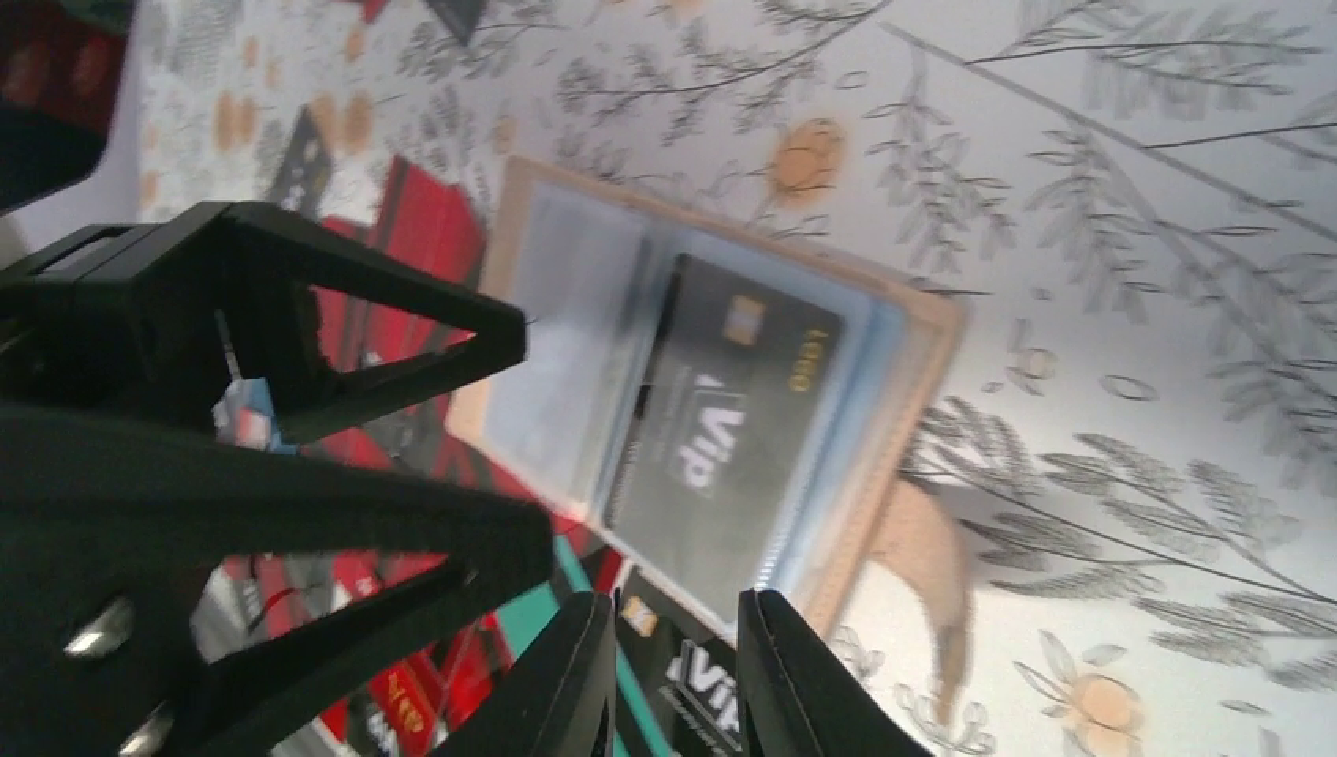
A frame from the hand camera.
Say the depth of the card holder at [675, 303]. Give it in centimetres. 18.5
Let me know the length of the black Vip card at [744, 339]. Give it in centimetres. 8.4
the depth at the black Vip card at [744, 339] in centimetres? 17.0
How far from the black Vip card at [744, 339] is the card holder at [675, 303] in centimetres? 2.5
